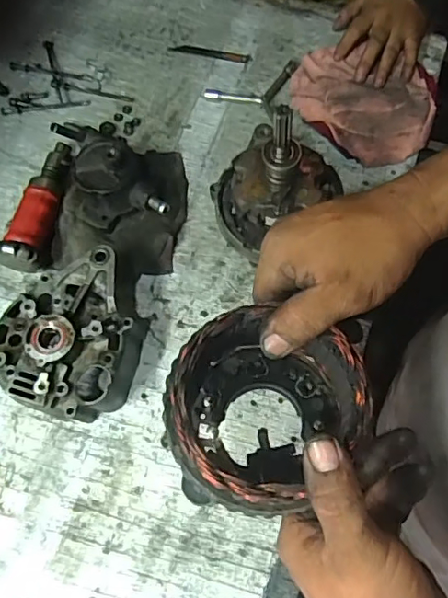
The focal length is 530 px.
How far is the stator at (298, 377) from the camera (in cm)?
33.7
